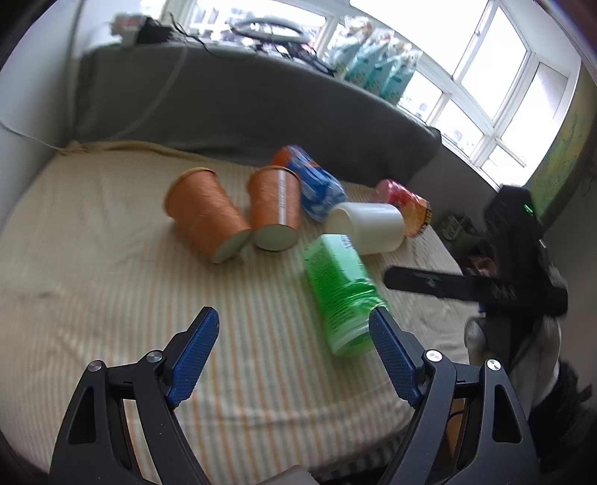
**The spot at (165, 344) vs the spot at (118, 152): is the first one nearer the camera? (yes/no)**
Yes.

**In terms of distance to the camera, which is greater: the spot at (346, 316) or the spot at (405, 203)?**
spot at (405, 203)

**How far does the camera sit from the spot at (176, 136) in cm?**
34.2

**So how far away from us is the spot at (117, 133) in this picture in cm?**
29.2

